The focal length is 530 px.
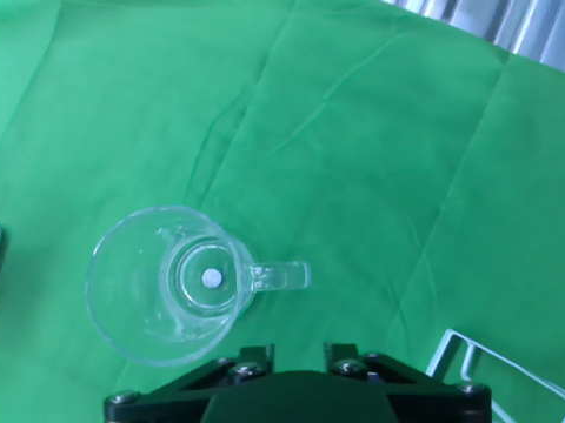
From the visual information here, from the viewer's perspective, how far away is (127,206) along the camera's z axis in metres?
0.444

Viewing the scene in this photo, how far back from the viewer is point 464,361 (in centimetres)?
41.1

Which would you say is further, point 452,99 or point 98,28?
point 98,28

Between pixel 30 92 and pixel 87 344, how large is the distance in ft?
0.710

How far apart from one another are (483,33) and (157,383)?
1.276 ft

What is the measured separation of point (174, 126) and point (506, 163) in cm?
27.2

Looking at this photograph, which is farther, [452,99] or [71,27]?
[71,27]

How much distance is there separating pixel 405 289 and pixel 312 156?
0.429 feet

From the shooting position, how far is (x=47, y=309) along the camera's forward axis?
44.2cm

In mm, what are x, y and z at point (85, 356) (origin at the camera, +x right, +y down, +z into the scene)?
(-157, 116, 436)

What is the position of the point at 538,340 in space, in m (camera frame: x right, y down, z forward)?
(0.199, 0.100, 0.407)

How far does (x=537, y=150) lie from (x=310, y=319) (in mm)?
225

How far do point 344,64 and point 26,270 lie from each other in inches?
12.24

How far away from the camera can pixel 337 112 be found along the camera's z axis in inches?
17.17

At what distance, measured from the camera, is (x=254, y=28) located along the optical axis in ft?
1.469

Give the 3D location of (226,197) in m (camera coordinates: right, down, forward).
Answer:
(-0.046, -0.011, 0.438)

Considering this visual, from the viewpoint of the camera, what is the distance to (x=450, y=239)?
41.9 cm

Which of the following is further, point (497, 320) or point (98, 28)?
point (98, 28)

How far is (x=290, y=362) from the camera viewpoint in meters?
0.422

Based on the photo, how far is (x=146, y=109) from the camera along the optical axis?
45.0 centimetres

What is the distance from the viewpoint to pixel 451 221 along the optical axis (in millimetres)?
420
